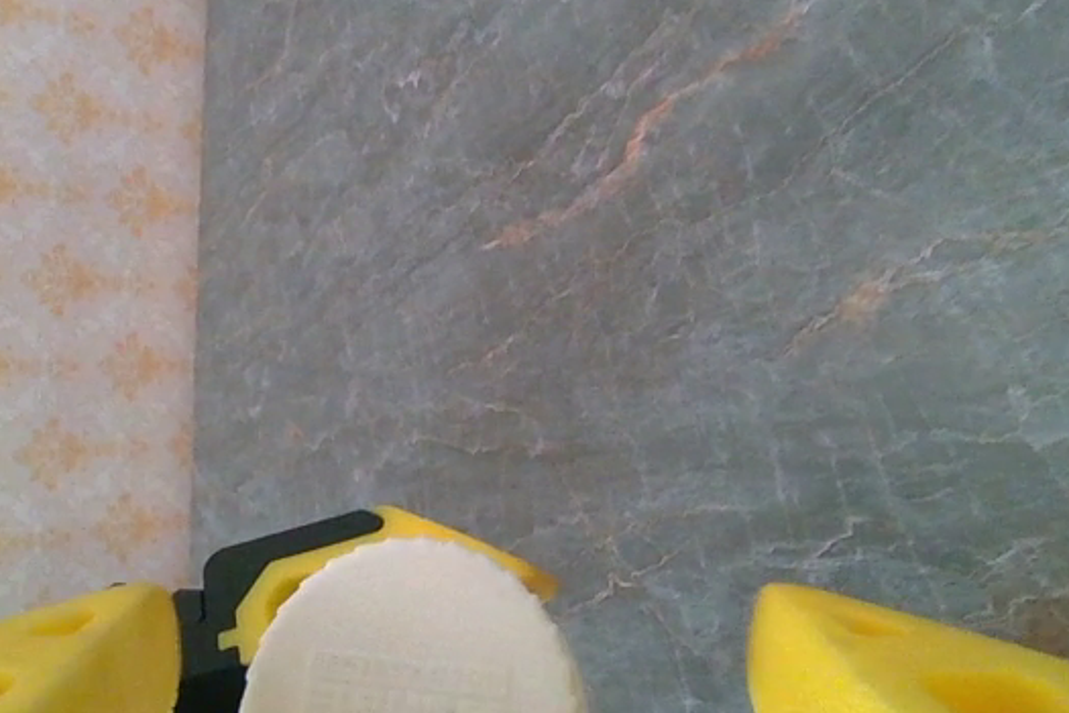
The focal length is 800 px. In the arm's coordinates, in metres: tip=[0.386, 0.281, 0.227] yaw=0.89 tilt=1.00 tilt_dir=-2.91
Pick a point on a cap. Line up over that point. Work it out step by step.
Cap: at (412, 683)
Where the gripper would land: (488, 617)
Error right in the image ≈ -0.006 m
Error up in the image ≈ -0.007 m
Image right, in the arm's axes = (cos(yaw), sin(yaw)) = (cos(0.89), sin(0.89)) = (0.629, 0.777)
Image up, in the arm's axes = (-sin(yaw), cos(yaw)) = (-0.777, 0.629)
Move = error right · image right + error up · image up = -0.006 · (0.629, 0.777) + (-0.007) · (-0.777, 0.629) = (0.002, -0.009) m
Goal = tip + move = (0.386, 0.281) + (0.002, -0.009) = (0.388, 0.272) m
Length of the move = √(0.002² + (-0.009)²) = 0.009 m
Lined up already (within 0.02 m)? 0.009 < 0.02, so yes
